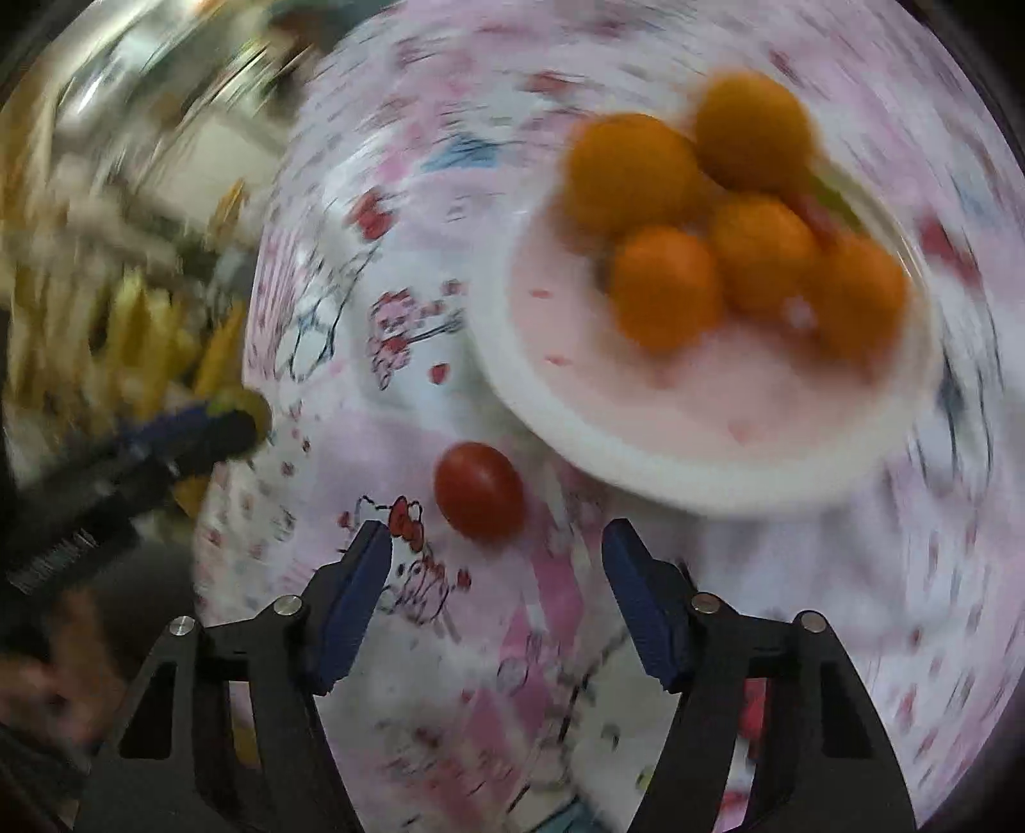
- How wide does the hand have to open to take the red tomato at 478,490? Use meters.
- roughly 0.033 m
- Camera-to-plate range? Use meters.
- roughly 0.115 m
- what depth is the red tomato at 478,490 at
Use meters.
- roughly 0.137 m
